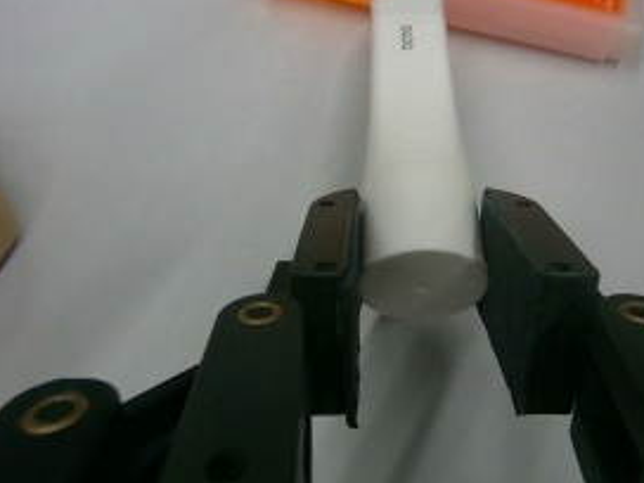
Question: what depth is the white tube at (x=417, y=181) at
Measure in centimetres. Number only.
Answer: 9.5

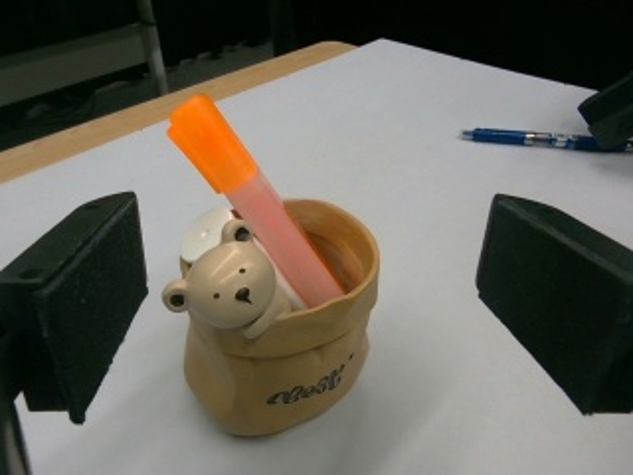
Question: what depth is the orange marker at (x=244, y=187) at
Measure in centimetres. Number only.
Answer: 16.1

